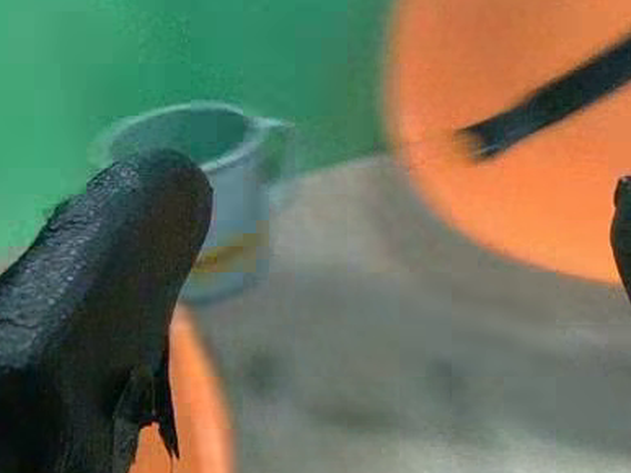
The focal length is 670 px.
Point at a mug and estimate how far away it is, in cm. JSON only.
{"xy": [243, 150], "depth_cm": 33.0}
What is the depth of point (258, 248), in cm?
36.1
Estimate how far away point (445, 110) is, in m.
0.273
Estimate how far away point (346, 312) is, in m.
0.345
